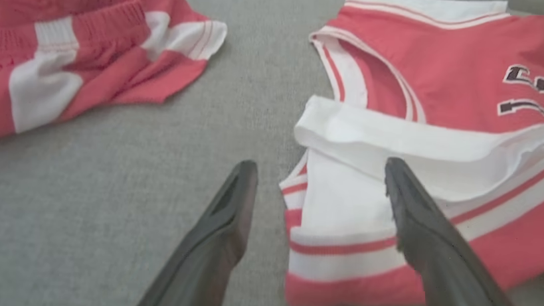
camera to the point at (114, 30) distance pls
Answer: 19.4 cm
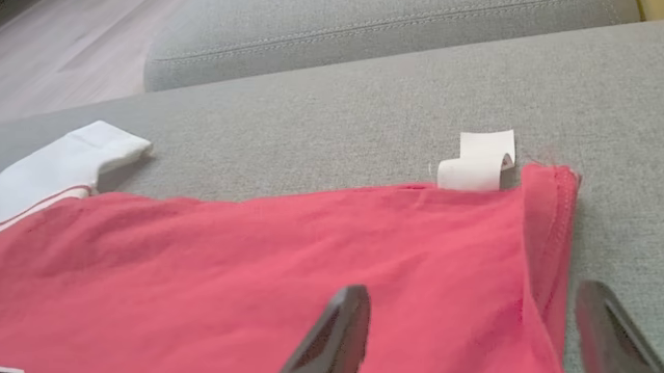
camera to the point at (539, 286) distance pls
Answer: 15.5 cm
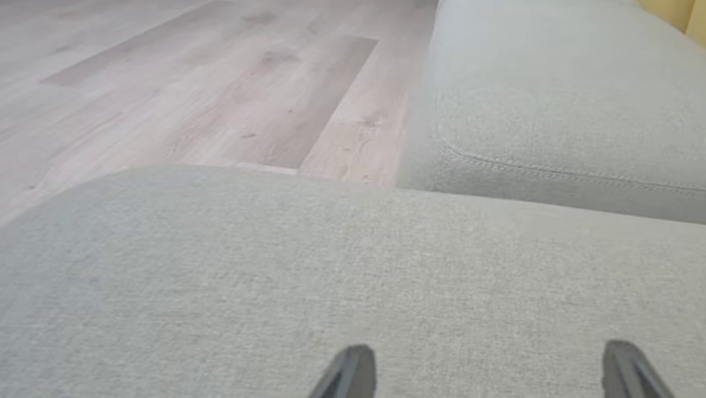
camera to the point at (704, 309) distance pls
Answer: 27.7 cm
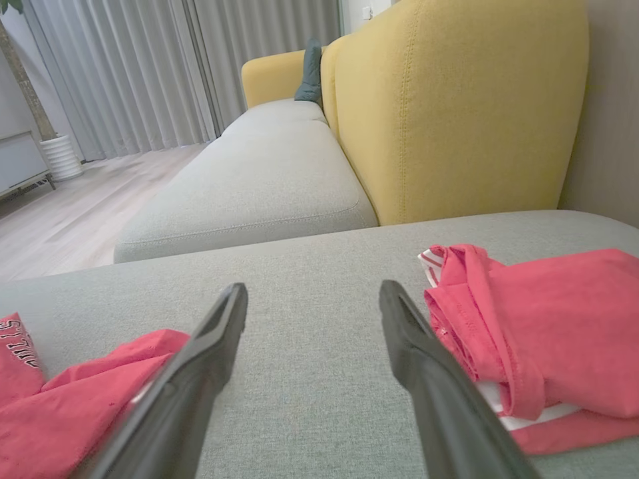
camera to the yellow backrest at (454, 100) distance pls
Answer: 51.0 cm
